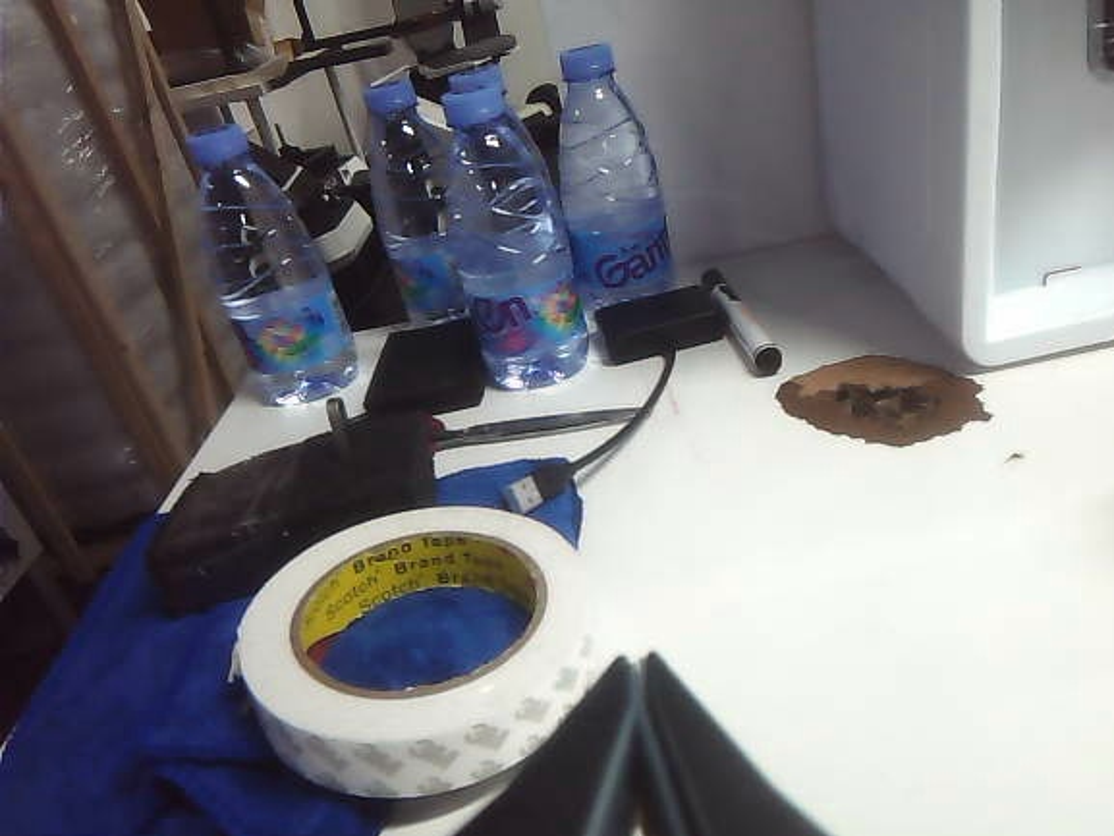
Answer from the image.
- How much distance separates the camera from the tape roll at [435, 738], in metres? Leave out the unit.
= 0.268
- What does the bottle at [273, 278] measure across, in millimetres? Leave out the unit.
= 60
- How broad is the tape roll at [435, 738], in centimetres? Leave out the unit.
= 11.0
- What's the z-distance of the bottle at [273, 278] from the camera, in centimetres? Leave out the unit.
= 54.6
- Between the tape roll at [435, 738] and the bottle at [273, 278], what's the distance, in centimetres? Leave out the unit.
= 37.9
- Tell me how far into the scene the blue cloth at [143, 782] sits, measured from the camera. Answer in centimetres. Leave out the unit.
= 30.0
